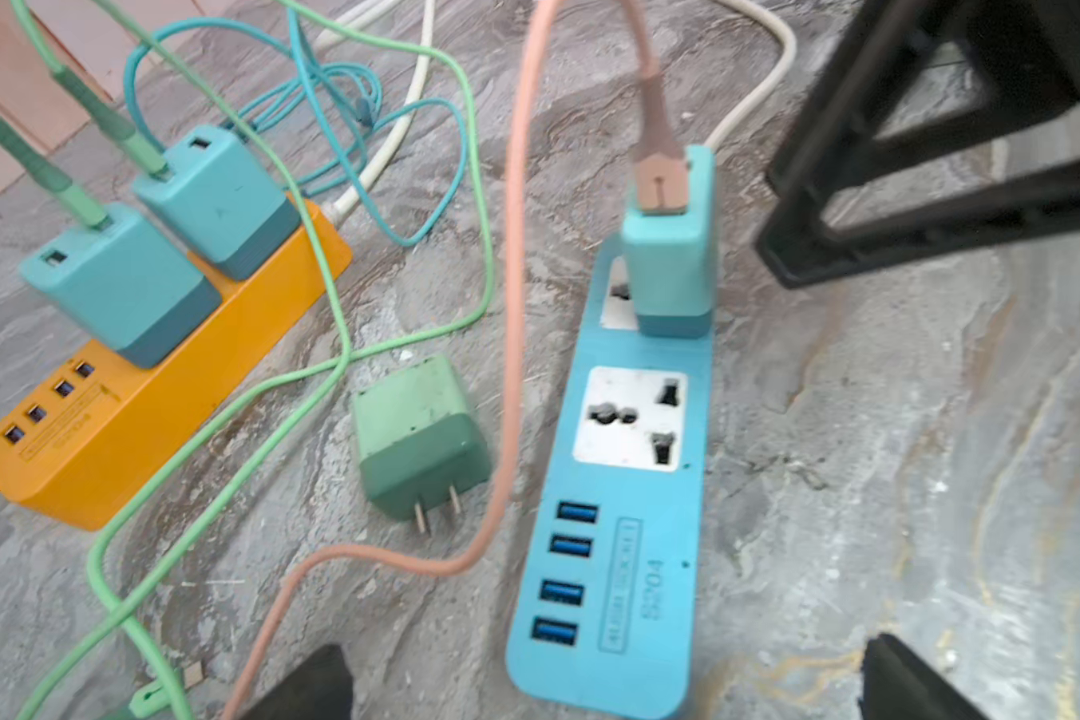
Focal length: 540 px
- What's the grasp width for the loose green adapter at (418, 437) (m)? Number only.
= 0.041
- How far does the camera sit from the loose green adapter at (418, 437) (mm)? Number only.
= 184
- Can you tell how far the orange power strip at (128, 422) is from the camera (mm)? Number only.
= 207
